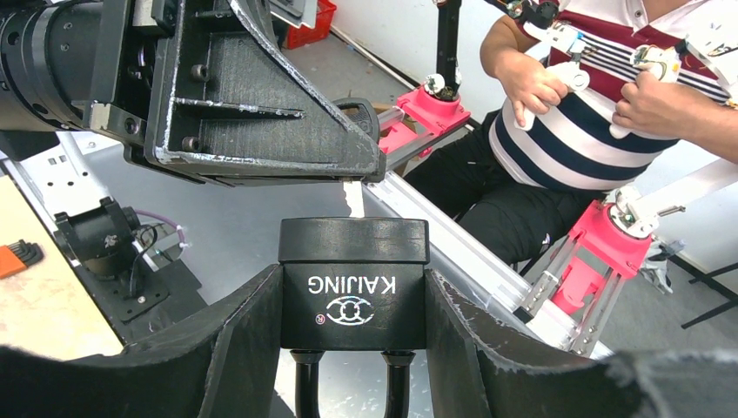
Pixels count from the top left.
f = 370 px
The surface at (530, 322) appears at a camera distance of 0.686 m.
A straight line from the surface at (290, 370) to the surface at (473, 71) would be 2.153 m long.
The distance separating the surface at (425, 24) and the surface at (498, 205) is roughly 1.977 m.
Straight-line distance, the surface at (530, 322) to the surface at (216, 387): 0.708 m.
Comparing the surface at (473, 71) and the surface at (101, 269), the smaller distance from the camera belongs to the surface at (101, 269).
